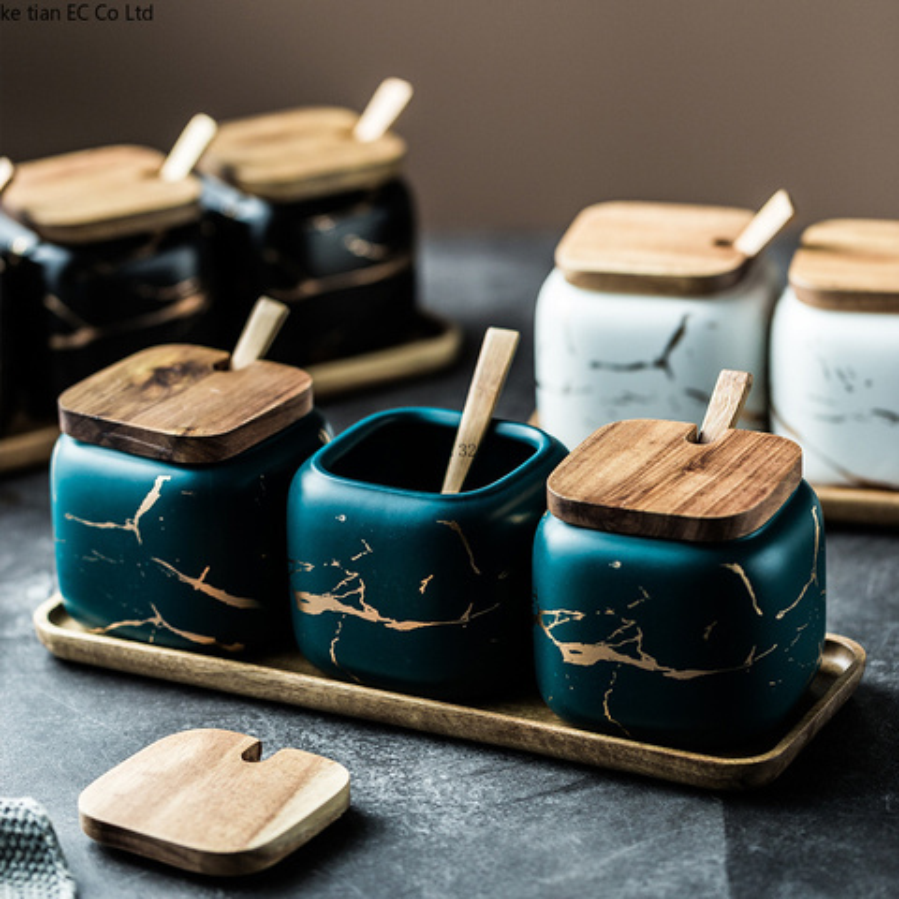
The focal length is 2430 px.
Tell me the width of the teal jar with wooden lid at (680,585) in the real world. Answer: 8.7 cm.
I need the width of the white jar with wooden lid at (648,317). Answer: 10.3 cm.
real length of the wooden lid at (184,405)? Answer: 8.4 cm.
